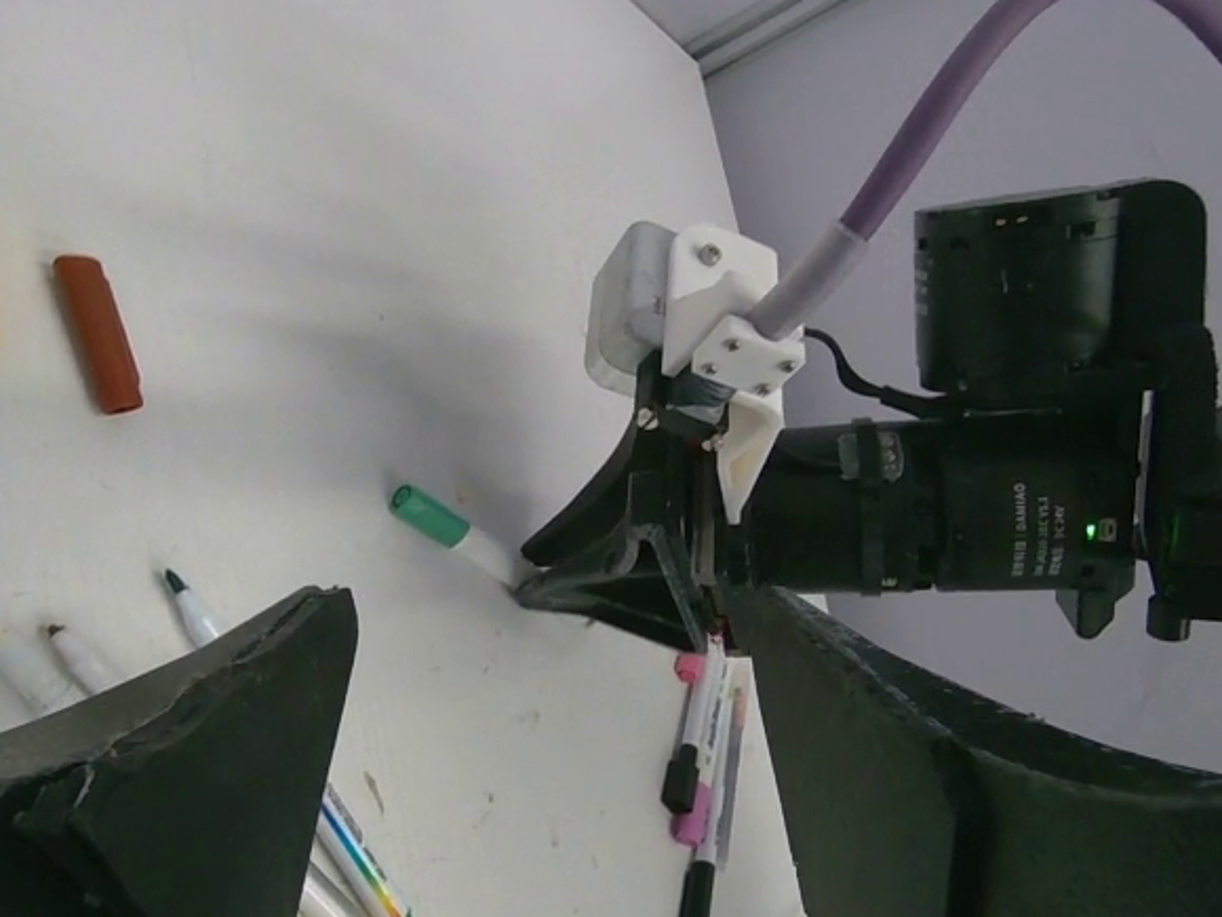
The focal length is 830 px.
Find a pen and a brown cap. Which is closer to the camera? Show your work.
Pen: at (340, 835), depth ≈ 24.3 cm
Brown cap: at (95, 319), depth ≈ 21.8 cm
Comparison: 21.8 < 24.3
Closer: brown cap
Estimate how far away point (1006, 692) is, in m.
0.630
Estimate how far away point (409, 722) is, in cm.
28.6
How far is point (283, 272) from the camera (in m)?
0.284
